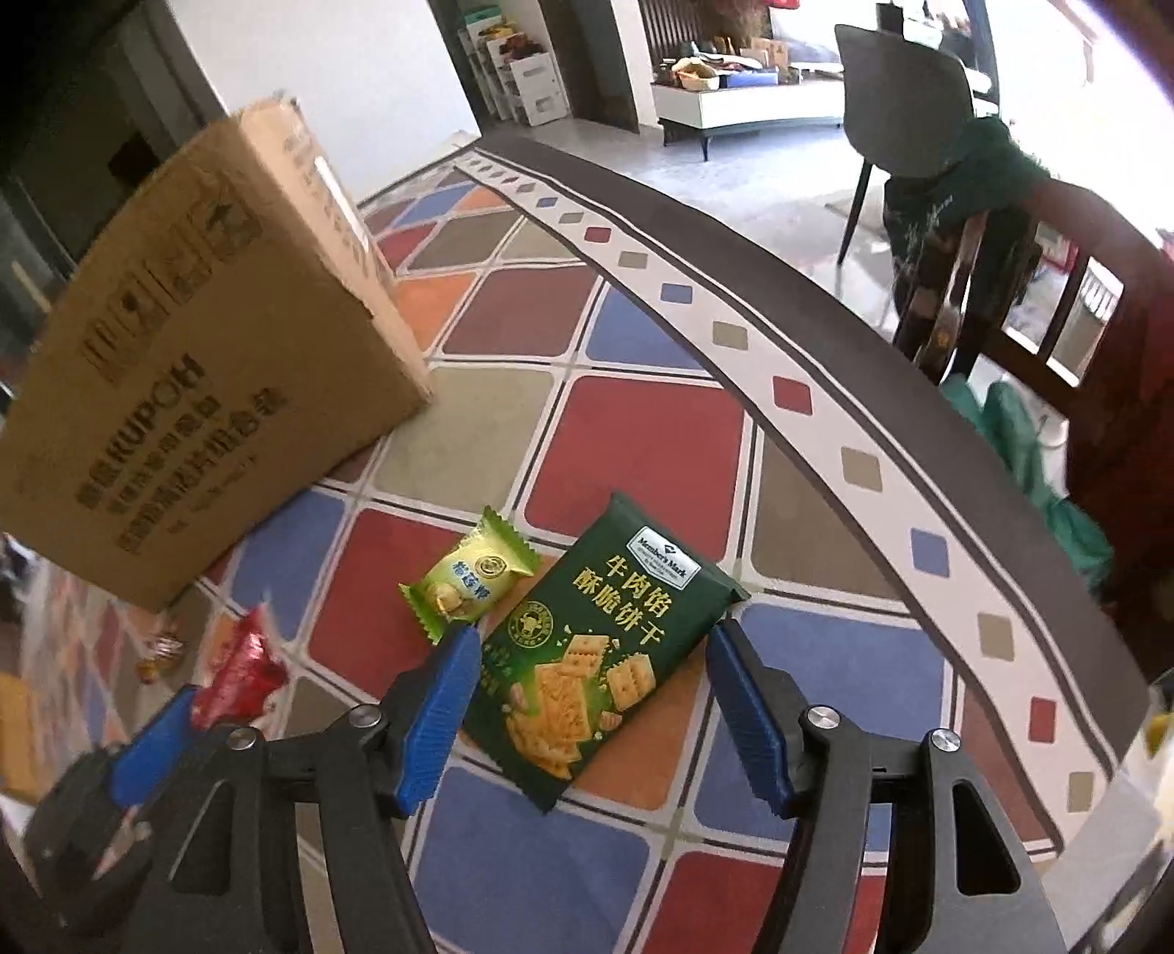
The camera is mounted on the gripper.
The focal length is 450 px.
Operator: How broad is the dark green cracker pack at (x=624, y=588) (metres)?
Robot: 0.044 m
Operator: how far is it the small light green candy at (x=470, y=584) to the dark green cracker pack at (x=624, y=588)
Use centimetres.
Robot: 4.6 cm
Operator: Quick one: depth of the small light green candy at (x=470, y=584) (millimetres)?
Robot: 130 mm
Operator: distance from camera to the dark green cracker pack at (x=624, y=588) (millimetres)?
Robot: 122 mm
